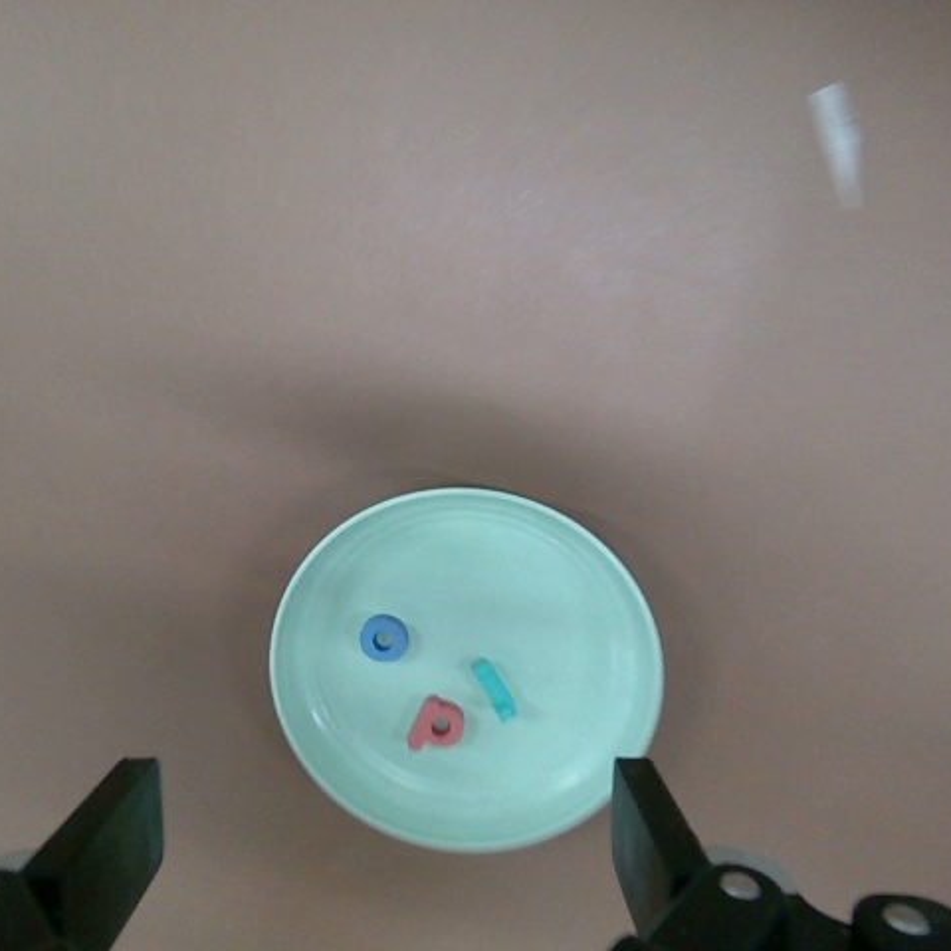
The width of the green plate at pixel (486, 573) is 7.9 in.
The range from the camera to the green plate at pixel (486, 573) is 15.8 in.
